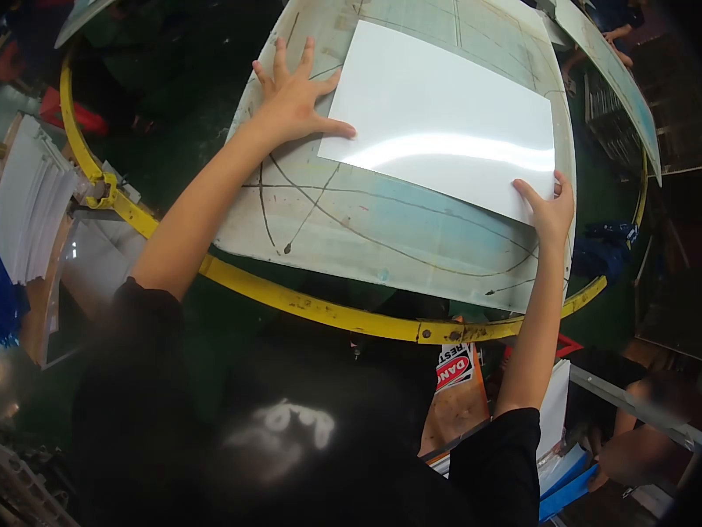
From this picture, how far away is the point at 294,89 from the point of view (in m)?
0.251

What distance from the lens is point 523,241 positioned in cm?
35.9

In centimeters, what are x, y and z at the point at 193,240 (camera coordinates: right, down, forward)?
(-15.6, -2.3, 23.5)

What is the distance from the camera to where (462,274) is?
1.137 ft

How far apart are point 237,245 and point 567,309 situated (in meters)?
0.789

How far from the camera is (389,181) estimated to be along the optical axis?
1.058 ft

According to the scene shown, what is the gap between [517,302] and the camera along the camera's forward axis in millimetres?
362

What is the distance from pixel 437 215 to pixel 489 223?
0.087m

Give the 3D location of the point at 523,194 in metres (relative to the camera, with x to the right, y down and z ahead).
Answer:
(0.250, -0.100, 0.322)

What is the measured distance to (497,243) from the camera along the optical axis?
348 millimetres

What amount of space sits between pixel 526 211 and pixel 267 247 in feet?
1.178

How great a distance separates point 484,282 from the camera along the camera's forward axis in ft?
1.156

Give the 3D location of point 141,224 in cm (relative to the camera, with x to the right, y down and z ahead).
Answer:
(-40.8, -8.0, 40.6)

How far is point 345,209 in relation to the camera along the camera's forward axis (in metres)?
0.315

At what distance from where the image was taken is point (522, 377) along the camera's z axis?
0.921 feet
